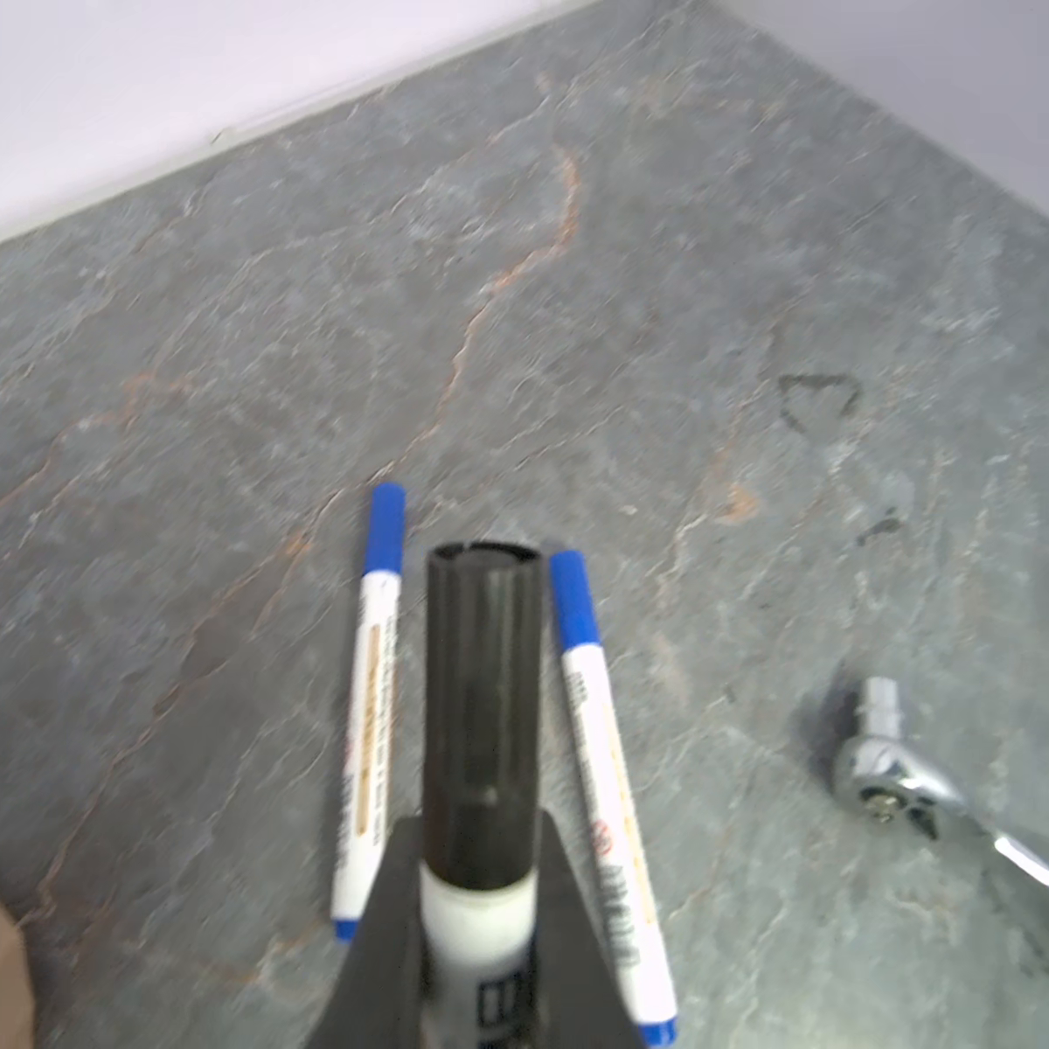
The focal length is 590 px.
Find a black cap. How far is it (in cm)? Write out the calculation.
Location: (481, 577)
Edges: (427, 714), (538, 716)
Size in the image = sqrt((538 - 427)**2 + (716 - 714)**2) = 111 px
True size ~ 1.2 cm
Depth = focal length * true size / size in the image = 590 * 1.2 / 111 = 6.4 cm
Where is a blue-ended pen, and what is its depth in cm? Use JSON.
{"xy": [627, 893], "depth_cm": 17.4}
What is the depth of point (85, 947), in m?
0.168
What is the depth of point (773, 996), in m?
0.176
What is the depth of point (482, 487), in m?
0.242
